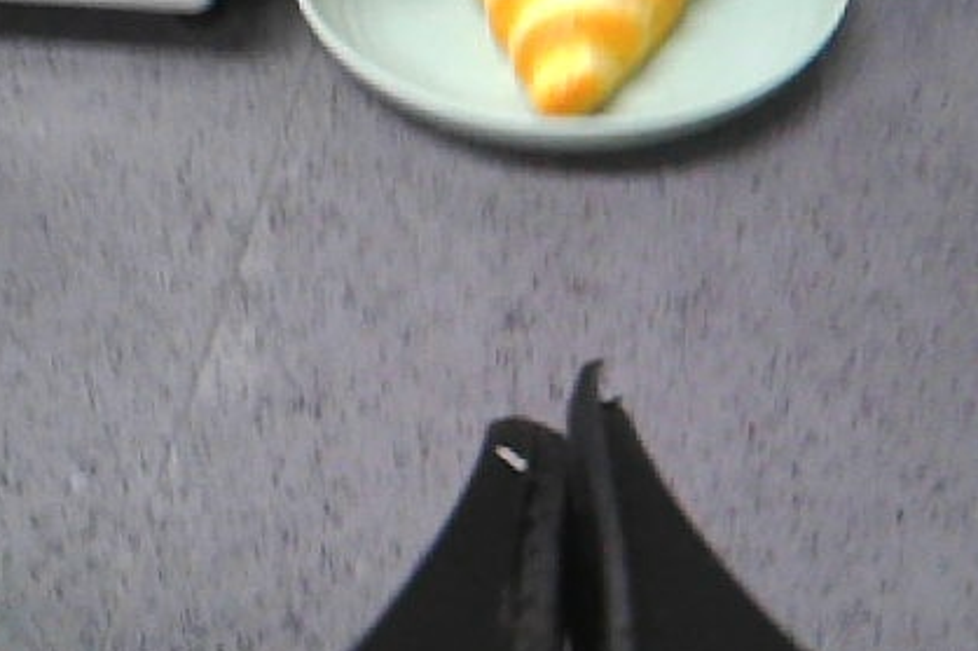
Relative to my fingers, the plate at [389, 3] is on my left.
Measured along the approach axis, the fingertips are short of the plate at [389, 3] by 31.5 centimetres.
